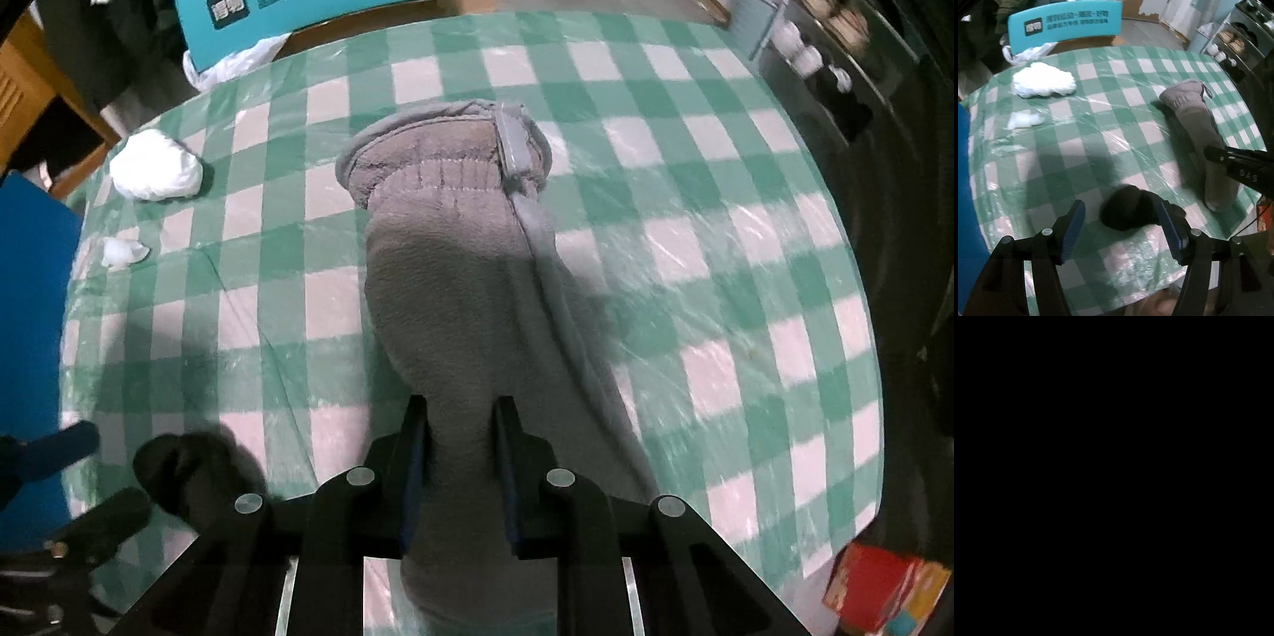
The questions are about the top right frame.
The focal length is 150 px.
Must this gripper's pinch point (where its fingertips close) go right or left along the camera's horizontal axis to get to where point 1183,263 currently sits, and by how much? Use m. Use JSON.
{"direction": "right", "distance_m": 0.031}

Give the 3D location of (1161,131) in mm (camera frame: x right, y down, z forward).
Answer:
(71, -41, 223)

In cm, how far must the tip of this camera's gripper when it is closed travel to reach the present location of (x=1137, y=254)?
8.0

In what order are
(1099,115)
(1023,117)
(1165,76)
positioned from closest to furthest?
1. (1023,117)
2. (1099,115)
3. (1165,76)

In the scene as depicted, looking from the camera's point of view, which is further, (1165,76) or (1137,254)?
(1165,76)

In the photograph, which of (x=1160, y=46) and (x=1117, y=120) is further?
(x=1160, y=46)

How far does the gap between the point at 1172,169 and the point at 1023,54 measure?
476mm

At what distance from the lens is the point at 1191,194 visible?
0.627 feet

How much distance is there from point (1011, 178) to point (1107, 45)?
20.85 inches

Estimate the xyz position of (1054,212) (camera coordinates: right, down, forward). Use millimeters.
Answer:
(-70, 62, 152)

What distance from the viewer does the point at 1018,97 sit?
18.1 cm

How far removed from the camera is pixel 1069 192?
166 mm

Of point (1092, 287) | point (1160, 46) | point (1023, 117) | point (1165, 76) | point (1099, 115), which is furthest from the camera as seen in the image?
point (1160, 46)

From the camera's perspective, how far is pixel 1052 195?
6.25 inches

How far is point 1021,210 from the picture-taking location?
0.139 metres

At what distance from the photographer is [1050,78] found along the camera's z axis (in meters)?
0.171

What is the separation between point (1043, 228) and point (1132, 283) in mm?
123

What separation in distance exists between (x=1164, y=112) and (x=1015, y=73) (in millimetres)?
247

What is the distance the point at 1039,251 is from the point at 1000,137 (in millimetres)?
171

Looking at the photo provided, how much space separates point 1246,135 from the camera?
0.843 ft

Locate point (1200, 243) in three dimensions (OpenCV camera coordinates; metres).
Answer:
(0.045, 0.045, 0.060)

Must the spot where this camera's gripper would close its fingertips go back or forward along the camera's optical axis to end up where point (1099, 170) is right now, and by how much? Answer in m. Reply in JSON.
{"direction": "forward", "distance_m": 0.055}

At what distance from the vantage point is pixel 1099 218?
6.42 inches

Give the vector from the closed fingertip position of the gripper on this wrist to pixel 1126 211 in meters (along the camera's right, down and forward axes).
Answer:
(0.008, 0.020, 0.029)

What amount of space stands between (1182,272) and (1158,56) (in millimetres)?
392

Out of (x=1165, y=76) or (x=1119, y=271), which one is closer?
(x=1119, y=271)

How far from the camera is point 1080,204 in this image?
10.4 cm
